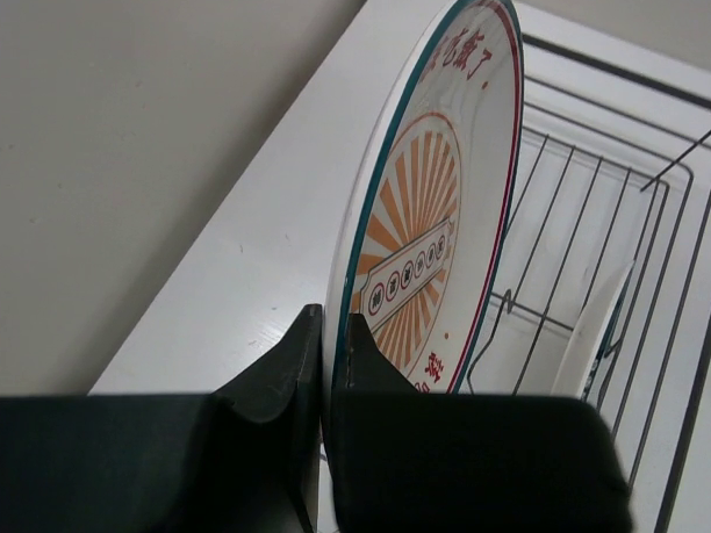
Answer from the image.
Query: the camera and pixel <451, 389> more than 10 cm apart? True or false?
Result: True
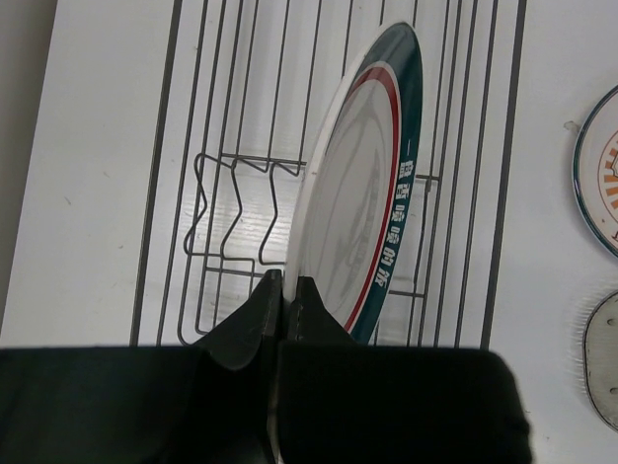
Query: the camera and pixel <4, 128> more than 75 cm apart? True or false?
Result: False
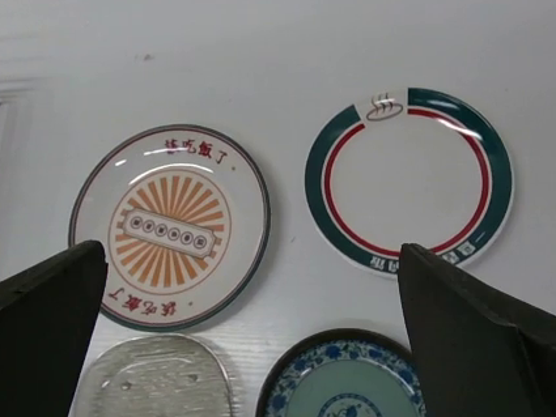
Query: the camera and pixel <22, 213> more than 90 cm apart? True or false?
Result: False
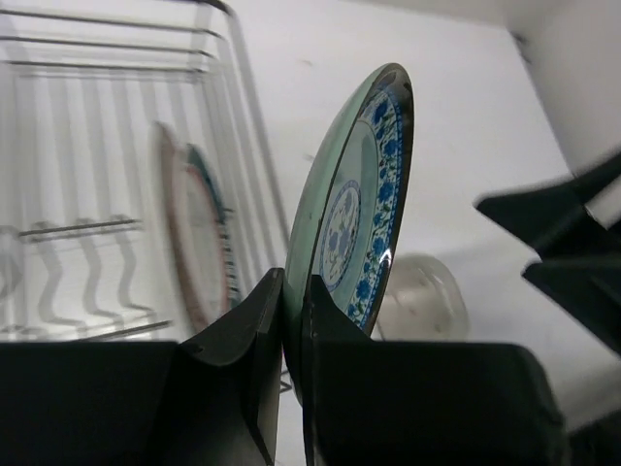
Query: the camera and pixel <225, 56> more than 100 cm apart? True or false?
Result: False
